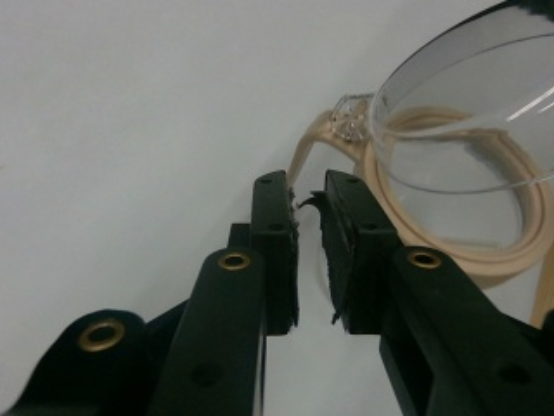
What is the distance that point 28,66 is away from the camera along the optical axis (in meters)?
0.274

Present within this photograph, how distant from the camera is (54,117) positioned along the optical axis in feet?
0.831

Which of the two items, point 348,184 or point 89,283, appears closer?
point 348,184

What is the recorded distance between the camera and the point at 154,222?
22.4cm

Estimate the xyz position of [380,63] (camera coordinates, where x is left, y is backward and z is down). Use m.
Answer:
(-0.091, -0.332, -0.128)

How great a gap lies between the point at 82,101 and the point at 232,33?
5.47 inches

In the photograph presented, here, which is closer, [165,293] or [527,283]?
[165,293]

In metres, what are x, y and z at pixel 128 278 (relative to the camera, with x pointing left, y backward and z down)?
(0.081, -0.206, 0.038)

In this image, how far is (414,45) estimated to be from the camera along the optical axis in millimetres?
352

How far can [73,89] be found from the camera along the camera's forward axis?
268 mm

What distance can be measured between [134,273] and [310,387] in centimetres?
11.2

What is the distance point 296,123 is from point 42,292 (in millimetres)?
193

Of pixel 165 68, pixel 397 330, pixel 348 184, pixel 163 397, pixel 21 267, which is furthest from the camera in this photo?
pixel 165 68

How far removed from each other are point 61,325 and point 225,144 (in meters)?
0.146

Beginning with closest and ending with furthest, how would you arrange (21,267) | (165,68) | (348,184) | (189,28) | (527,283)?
(348,184), (21,267), (527,283), (165,68), (189,28)

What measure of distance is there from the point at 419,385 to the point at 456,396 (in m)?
0.019

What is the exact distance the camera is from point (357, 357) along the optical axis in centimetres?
20.2

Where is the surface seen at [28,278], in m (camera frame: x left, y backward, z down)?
(0.132, -0.198, 0.037)

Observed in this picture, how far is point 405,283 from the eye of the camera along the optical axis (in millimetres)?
69

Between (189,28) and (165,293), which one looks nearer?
(165,293)

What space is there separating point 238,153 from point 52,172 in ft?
0.381

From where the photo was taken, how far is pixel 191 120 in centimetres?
26.8

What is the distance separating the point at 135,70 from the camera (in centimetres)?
28.7
